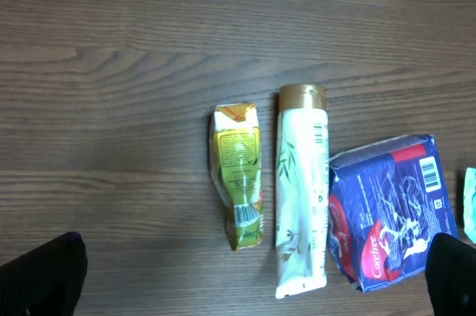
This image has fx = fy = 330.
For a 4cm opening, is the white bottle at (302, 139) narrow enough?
no
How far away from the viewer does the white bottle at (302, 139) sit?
30.7cm
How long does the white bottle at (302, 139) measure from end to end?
19.5cm
